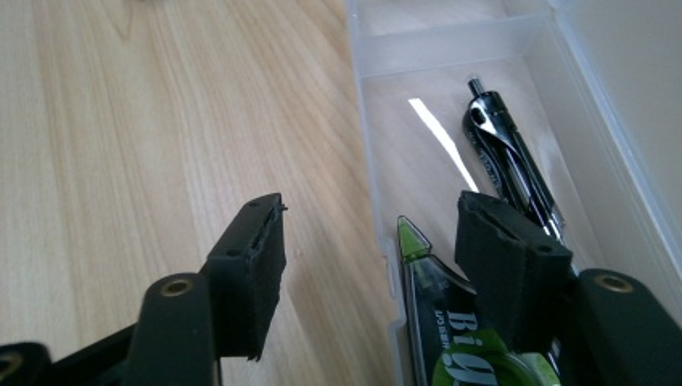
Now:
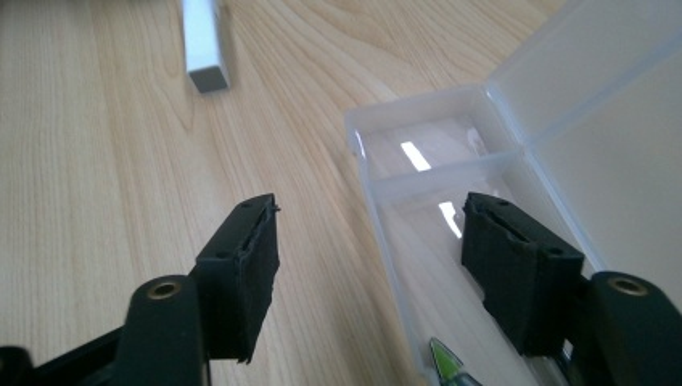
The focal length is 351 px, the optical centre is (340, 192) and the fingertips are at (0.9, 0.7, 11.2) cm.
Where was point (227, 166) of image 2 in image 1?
[167, 74]
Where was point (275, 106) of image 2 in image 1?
[224, 6]
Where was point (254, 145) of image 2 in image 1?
[199, 49]
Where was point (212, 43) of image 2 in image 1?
out of view
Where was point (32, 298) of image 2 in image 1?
out of view
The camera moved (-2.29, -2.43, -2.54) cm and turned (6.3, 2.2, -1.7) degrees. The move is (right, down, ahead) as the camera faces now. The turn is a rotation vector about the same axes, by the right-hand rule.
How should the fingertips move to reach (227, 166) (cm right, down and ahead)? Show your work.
In image 1: (167, 74)
Lens distortion: small
With the camera's turn undone = (167, 74) rotated by (-6.3, -2.2, 1.7) degrees = (159, 109)
Shift in x = 159 − 227 = -68 px
Pixels from centre = 159 − 340 = -181 px
Depth = (focal length × move right − pixels from centre × move ahead) / shift = (351 × (-2.29) − (-181) × (-2.54)) / (-68) = (-803.79 − 459.74) / (-68) = -1263.53 / (-68) = 18.6 cm
Right of the camera = (x − centre x) × depth / focal length = (227 − 340) × 18.6 / 351 = -6.0 cm
Down from the camera = (y − centre y) × depth / focal length = (166 − 192) × 18.6 / 351 = -1.4 cm
Offset = (right, down, depth) − fingertips = (-6.0, -1.4, 18.6) − (0.9, 0.7, 11.2) = (-6.9, -2.1, 7.4) cm
Between the fingers? no
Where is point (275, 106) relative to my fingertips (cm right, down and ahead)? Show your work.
In image 1: (224, 6)
Lens distortion: small
With the camera's turn undone = (224, 6) rotated by (-6.3, -2.2, 1.7) degrees = (220, 48)
Shift in y = 48 − 106 = -58 px
Pixels from centre = 48 − 192 = -144 px
Depth = (focal length × move down − pixels from centre × move ahead) / shift = (351 × (-2.43) − (-144) × (-2.54)) / (-58) = (-852.93 − 365.76) / (-58) = -1218.69 / (-58) = 21.0 cm
Right of the camera = (x − centre x) × depth / focal length = (275 − 340) × 21.0 / 351 = -3.9 cm
Down from the camera = (y − centre y) × depth / focal length = (106 − 192) × 21.0 / 351 = -5.1 cm
Offset = (right, down, depth) − fingertips = (-3.9, -5.1, 21.0) − (0.9, 0.7, 11.2) = (-4.8, -5.8, 9.8) cm
Between the fingers? no
